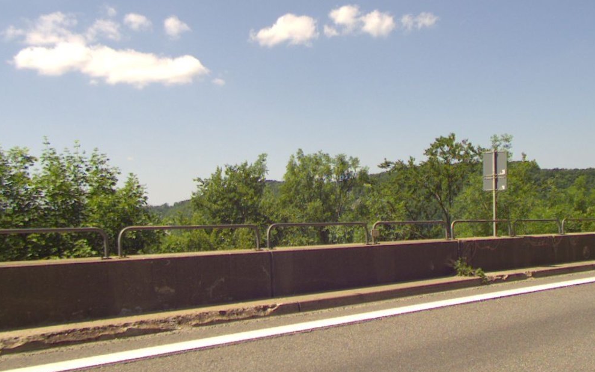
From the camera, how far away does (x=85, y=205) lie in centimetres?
1354

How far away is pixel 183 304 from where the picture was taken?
8.20 metres

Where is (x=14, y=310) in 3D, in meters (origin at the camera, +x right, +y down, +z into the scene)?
(-3.26, 1.38, 6.77)

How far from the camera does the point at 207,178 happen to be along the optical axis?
79.2 ft

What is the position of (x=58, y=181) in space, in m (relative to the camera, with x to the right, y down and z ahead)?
(-5.26, -0.11, 13.07)

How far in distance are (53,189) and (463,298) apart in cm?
900

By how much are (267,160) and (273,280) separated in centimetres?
2124

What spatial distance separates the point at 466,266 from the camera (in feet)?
40.0

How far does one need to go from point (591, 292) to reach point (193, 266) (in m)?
7.22

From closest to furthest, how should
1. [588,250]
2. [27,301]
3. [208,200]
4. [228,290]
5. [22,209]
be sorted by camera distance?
[27,301] < [228,290] < [22,209] < [588,250] < [208,200]

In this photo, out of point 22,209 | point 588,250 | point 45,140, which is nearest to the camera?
point 22,209

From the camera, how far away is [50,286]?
278 inches

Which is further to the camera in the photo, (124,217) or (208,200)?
(208,200)

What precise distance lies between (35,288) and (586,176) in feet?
110

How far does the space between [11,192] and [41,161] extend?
1.51 meters

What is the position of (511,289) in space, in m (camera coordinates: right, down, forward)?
(3.94, 1.85, 11.03)

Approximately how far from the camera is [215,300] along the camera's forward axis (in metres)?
8.56

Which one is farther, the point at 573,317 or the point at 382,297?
the point at 382,297

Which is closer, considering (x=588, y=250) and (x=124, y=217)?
(x=124, y=217)

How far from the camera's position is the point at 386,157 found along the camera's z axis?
30.6m

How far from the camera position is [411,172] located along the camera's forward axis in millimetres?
30061

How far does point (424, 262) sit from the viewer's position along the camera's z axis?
1172cm

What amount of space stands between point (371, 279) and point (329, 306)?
1.92 meters
